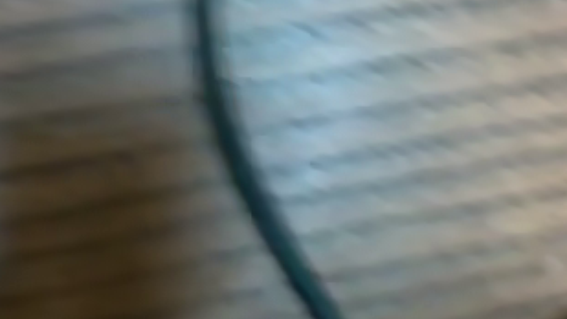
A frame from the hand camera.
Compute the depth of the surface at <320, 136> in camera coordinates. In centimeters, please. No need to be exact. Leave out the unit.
11

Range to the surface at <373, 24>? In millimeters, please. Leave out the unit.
108

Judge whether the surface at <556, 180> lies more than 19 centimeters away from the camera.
no

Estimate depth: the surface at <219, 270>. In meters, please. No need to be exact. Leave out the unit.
0.10

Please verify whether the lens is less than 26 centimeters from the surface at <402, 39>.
yes

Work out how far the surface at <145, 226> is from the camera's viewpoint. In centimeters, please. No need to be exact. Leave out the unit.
10

